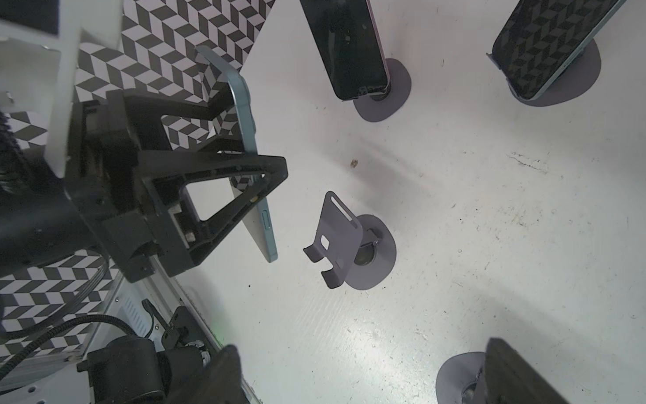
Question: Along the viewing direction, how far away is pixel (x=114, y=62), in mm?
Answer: 484 mm

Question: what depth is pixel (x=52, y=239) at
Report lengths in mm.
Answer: 160 mm

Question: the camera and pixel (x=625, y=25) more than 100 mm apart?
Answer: yes

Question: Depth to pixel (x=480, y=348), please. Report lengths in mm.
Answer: 286 mm

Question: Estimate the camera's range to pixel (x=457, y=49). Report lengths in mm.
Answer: 350 mm

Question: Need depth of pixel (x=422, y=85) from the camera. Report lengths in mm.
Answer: 364 mm

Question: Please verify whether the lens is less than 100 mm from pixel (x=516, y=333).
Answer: no

